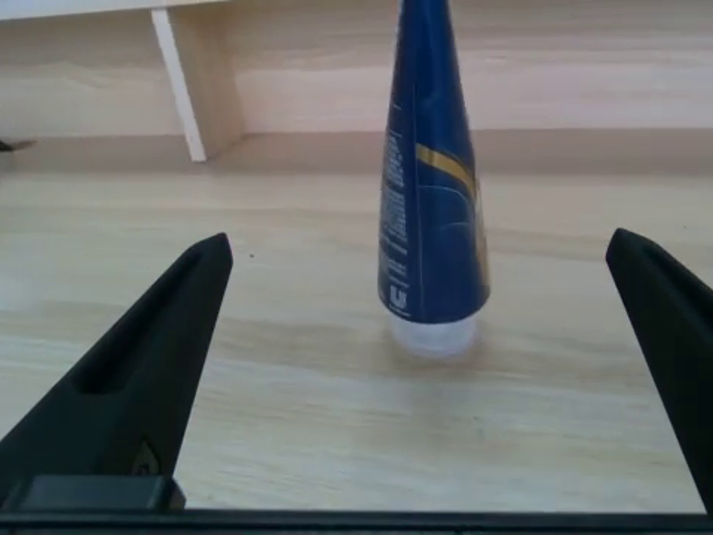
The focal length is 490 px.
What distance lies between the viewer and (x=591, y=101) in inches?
18.75

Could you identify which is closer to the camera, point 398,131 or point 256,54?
point 398,131

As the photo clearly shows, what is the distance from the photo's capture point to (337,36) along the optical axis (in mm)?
511

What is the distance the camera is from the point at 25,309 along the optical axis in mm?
332

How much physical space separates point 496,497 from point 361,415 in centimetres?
6.8

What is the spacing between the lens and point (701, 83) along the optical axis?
443 millimetres

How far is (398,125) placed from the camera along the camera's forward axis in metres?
0.174

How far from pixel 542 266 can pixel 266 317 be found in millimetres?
174

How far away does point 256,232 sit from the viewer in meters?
0.383

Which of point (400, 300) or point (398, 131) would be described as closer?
point (398, 131)

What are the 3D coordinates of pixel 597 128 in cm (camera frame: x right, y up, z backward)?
(24.8, 14.3, -48.8)

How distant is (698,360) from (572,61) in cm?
45.8

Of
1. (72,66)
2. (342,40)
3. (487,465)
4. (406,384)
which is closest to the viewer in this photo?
(487,465)

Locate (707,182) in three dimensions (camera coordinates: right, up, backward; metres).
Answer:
(0.284, 0.069, -0.377)

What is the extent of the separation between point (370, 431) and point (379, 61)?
41.2 centimetres

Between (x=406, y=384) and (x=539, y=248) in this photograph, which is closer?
(x=406, y=384)

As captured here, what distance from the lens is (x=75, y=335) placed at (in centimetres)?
30.1

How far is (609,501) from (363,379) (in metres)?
0.117

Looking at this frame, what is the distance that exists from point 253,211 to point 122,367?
1.109ft

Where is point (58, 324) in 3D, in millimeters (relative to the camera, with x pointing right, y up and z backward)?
(-182, -35, -313)

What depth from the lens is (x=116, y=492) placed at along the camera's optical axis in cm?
6.2

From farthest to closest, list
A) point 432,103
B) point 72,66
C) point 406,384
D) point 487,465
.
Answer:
point 72,66
point 406,384
point 487,465
point 432,103

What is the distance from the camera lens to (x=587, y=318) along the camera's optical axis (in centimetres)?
26.1
